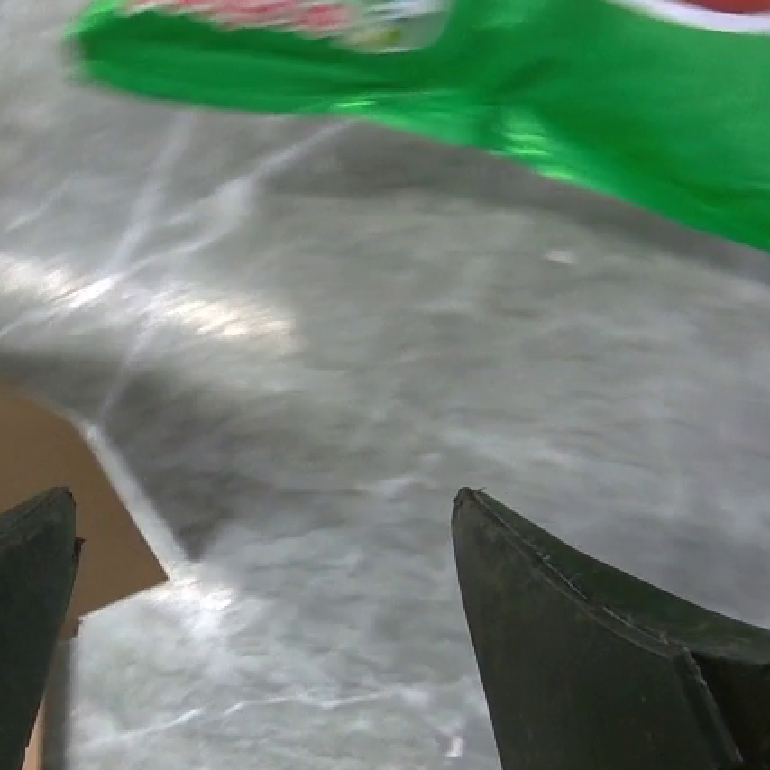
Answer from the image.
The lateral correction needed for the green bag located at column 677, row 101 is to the right.
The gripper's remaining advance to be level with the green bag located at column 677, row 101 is 67mm.
